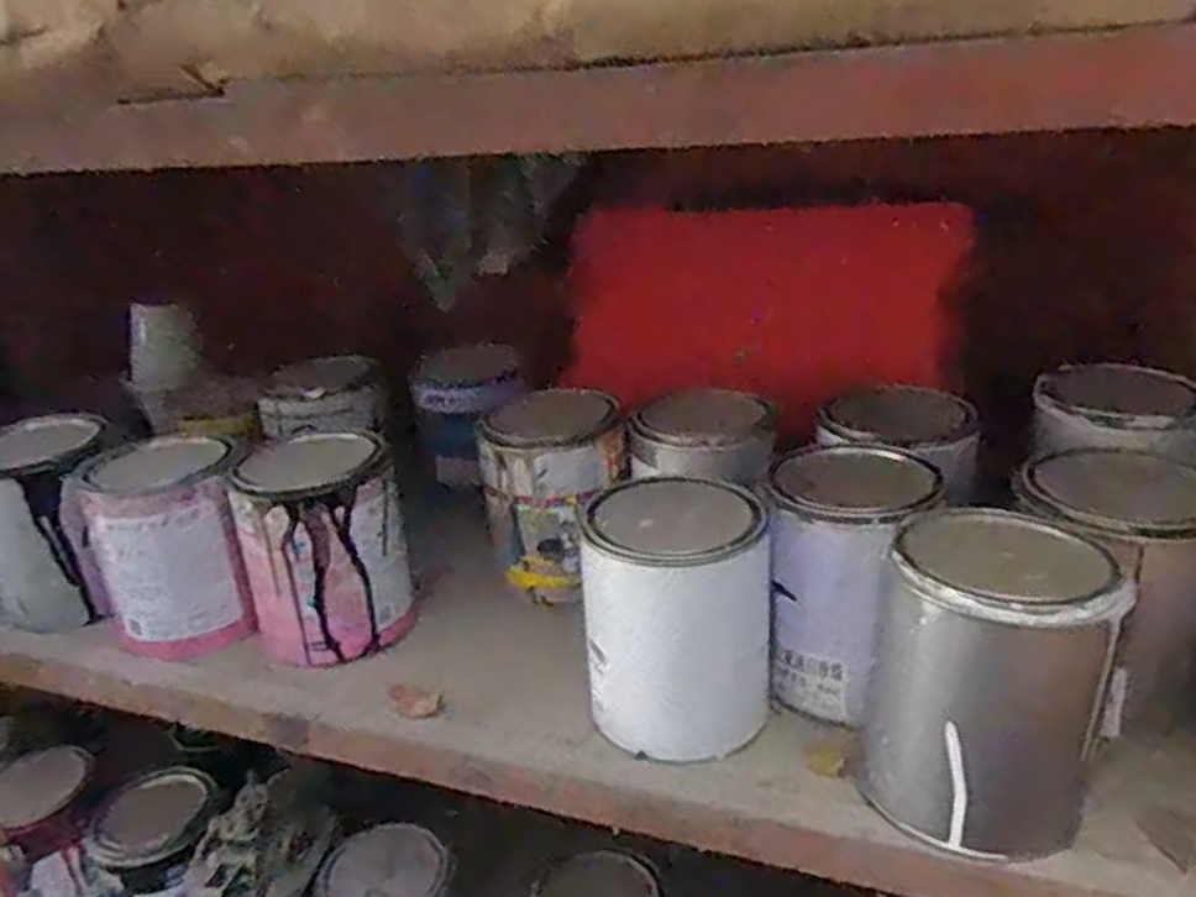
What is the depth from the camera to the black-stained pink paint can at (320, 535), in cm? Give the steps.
Edges: (300, 435), (352, 661)
Actual span across the view ≈ 16.1 cm
Span in the image = sqrt((352 - 300)^2 + (661 - 435)^2) = 232 px
Focal length ≈ 890 px
Depth = focal length * actual span / span in the image = 890 * 16.1 / 232 = 61.8 cm
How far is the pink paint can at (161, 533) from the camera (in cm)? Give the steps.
Edges: (165, 434), (165, 659)
Actual span across the view ≈ 16.0 cm
Span in the image = 659 - 434 = 225 px
Depth = focal length * actual span / span in the image = 890 * 16.0 / 225 = 63.3 cm
